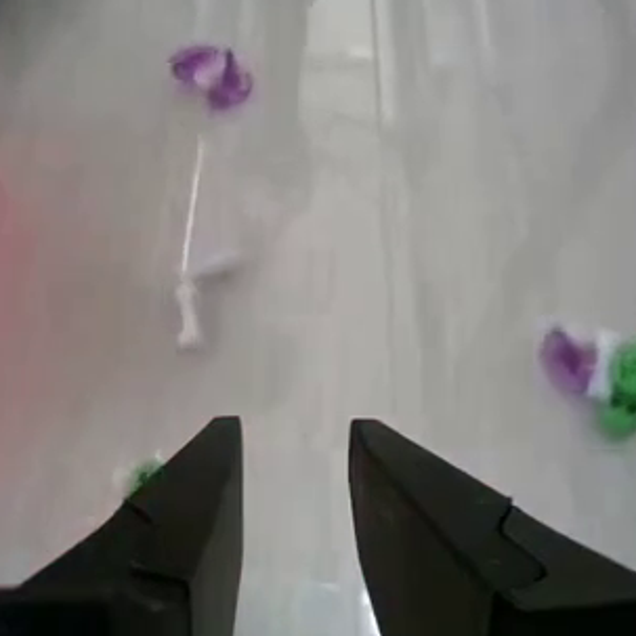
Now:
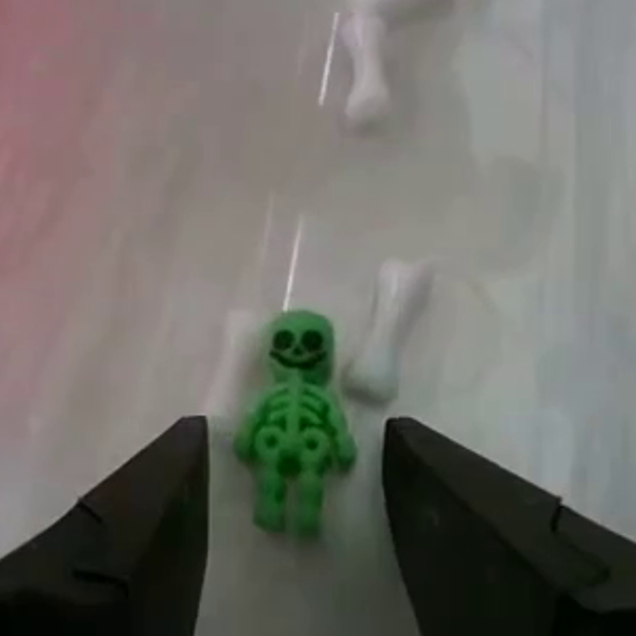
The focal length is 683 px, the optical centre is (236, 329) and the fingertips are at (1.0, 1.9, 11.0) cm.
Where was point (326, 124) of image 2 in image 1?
[168, 350]
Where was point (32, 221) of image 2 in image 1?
out of view
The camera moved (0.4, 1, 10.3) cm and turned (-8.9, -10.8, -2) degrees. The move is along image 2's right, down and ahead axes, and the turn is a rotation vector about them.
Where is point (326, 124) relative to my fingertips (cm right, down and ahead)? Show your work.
In image 1: (168, 350)
Lens distortion: small
Without the rotation = (168, 350) rotated by (8.9, 10.8, 2) degrees = (299, 243)
Parallax in y = 243 - 124 = 119 px
Pixels from centre = 243 - 329 = -86 px
Depth = (focal length * move down - pixels from centre * move ahead) / parallax = (683 * 1 - (-86) * 10.3) / 119 = (683 - (-885.8)) / 119 = 1568.8 / 119 = 13.2 cm
Right of the camera = (x - centre x) * depth / focal length = (326 - 236) * 13.2 / 683 = 1.7 cm
Down from the camera = (y - centre y) * depth / focal length = (124 - 329) * 13.2 / 683 = -4.0 cm
Offset = (right, down, depth) - fingertips = (1.7, -4.0, 13.2) - (1.0, 1.9, 11.0) = (0.7, -5.9, 2.2) cm
Would the fingertips close on that exact spot? no
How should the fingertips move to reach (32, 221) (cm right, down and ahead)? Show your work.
In image 1: out of view, so can't triangulate
Depth ~ 13.7 cm
Right of the camera = (x - centre x) * depth / focal length = (32 - 236) * 13.7 / 683 = -4.1 cm
Down from the camera = (y - centre y) * depth / focal length = (221 - 329) * 13.7 / 683 = -2.2 cm
Offset = (right, down, depth) - fingertips = (-4.1, -2.2, 13.7) - (1.0, 1.9, 11.0) = (-5.1, -4.1, 2.7) cm
Would the fingertips close on that exact spot? no
